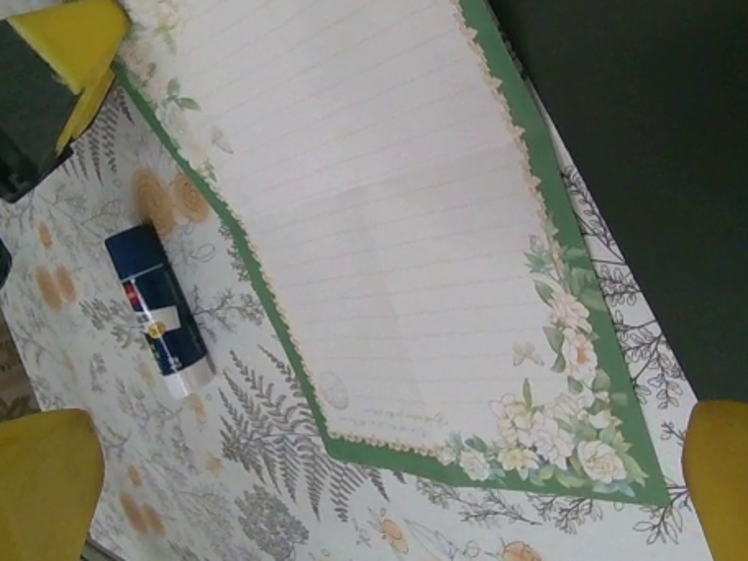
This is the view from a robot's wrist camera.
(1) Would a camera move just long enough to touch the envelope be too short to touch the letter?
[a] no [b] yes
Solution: [b] yes
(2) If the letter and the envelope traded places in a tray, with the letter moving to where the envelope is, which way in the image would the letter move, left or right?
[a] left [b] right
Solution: [b] right
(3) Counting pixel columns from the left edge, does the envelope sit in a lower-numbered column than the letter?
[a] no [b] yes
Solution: [a] no
